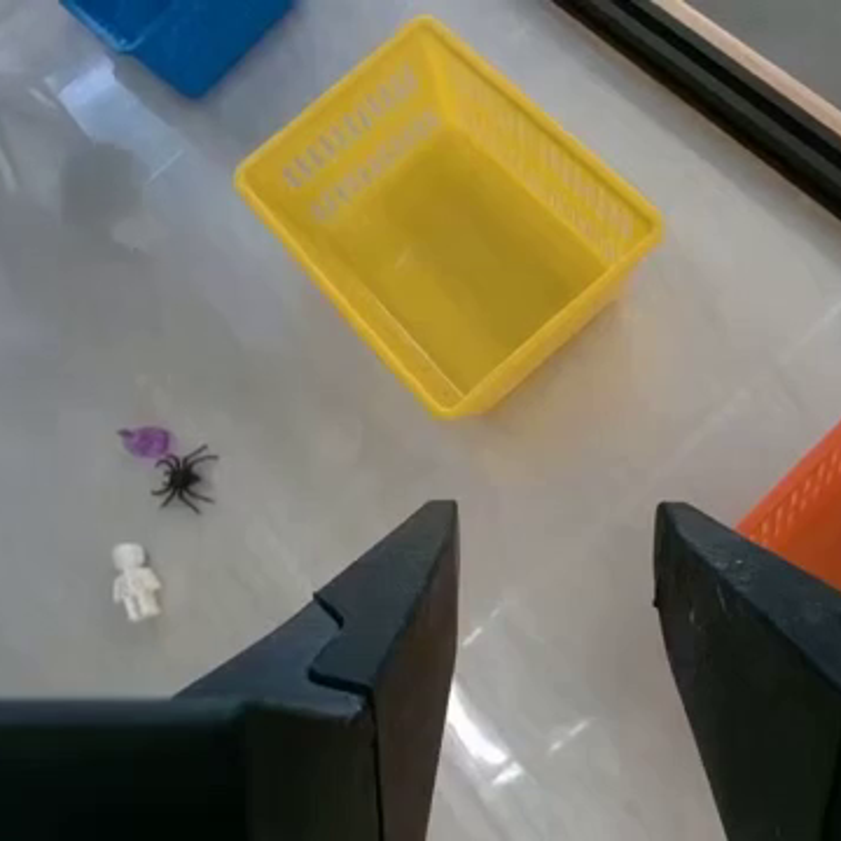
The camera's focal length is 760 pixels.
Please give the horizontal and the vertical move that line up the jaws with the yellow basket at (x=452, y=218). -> 1.3 inches to the left, 0.7 inches up
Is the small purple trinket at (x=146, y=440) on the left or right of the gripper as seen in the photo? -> Left
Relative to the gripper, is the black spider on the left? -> Yep
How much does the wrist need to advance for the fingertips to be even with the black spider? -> Approx. 8.8 inches
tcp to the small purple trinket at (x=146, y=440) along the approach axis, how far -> Approx. 9.3 inches
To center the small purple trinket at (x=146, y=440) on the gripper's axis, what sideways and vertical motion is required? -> 7.1 inches to the left, 3.2 inches down
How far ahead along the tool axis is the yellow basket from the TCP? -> Approx. 10.7 inches
